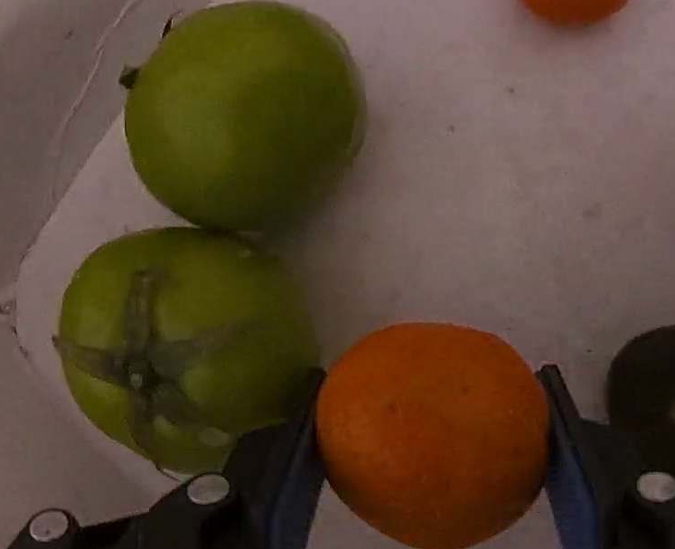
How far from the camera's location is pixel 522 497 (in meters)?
0.090

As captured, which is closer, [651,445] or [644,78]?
[651,445]

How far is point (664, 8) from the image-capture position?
0.483 ft

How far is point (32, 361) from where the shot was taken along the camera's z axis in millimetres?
183

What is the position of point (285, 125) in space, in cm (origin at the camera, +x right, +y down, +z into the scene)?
(-1.2, -3.4, 12.4)

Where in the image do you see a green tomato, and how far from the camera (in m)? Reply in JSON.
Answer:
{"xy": [185, 343], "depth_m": 0.113}

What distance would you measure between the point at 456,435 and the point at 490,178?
93 mm

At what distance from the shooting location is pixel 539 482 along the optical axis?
0.304 feet

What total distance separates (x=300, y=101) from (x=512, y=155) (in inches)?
2.69

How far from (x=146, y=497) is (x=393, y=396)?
0.122 m

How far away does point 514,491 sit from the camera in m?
0.088

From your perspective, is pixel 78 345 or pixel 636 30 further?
pixel 636 30

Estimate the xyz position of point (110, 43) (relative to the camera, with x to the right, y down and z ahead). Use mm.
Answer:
(-76, -72, 159)

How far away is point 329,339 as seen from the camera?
0.164 metres

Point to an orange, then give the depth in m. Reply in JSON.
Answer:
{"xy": [433, 433], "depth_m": 0.087}

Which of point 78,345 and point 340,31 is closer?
point 78,345

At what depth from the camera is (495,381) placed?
0.094 m

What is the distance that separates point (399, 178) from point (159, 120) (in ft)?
0.241

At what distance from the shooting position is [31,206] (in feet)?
0.567
